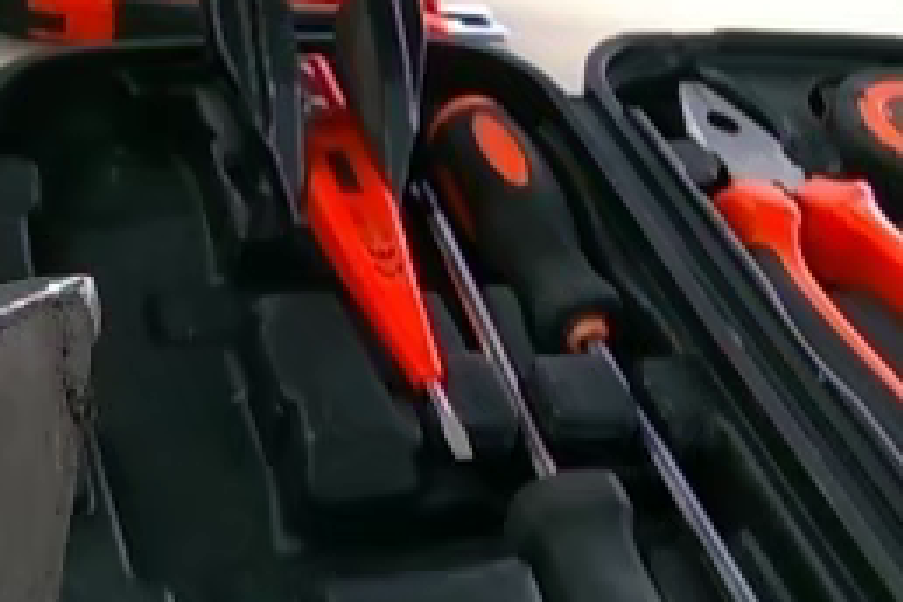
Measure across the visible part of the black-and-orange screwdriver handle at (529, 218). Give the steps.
Real span: about 2.3 cm
Edges: (478, 251), (564, 197)
Apparent span = sqrt((564 - 478)^2 + (251 - 197)^2) = 102 px
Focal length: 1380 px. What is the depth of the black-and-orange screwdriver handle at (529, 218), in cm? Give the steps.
Distance = focal length * real span / apparent span = 1380 * 2.3 / 102 = 31.1 cm
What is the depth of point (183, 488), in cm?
24.3
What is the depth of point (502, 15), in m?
0.413
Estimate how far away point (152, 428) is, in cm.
25.2
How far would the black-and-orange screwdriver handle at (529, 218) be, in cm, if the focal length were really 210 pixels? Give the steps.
Distance = focal length * real span / apparent span = 210 * 2.3 / 102 = 4.7 cm
